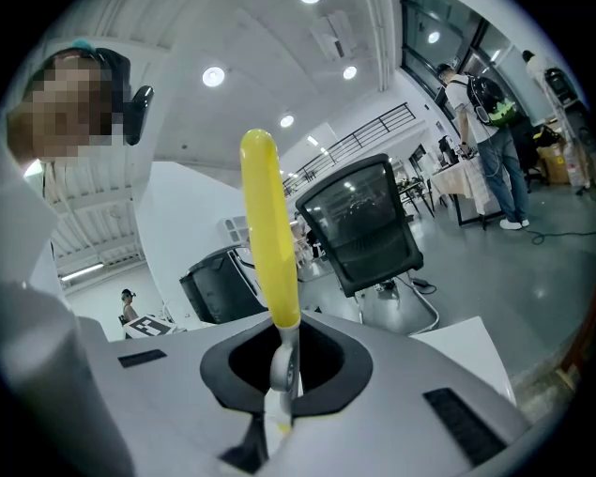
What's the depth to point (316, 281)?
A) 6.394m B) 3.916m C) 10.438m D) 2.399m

D) 2.399m

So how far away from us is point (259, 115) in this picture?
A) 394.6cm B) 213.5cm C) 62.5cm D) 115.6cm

A) 394.6cm

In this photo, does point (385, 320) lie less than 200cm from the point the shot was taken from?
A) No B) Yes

B) Yes

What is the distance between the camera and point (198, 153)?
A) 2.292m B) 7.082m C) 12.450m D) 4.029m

D) 4.029m

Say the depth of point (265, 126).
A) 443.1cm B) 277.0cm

A) 443.1cm

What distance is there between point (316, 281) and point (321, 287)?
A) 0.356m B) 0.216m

A) 0.356m

